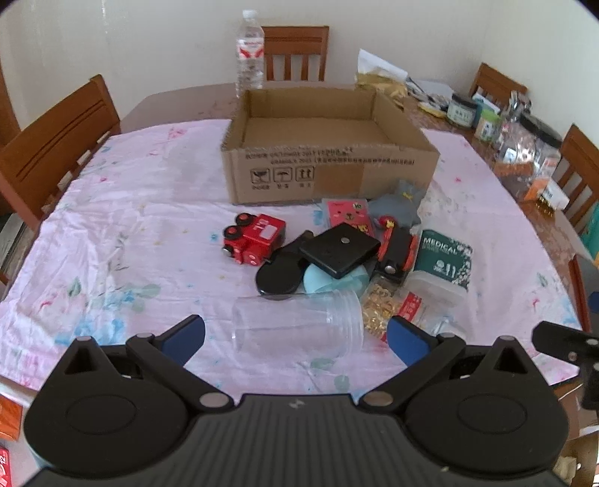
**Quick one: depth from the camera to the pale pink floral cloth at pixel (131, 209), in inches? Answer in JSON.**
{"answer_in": 12.3}

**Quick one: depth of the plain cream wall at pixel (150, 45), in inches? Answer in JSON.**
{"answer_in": 37.4}

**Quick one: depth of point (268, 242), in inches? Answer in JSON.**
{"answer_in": 9.9}

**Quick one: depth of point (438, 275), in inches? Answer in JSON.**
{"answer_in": 8.6}

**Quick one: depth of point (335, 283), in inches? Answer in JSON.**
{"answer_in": 9.1}

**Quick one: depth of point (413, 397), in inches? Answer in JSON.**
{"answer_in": 2.4}

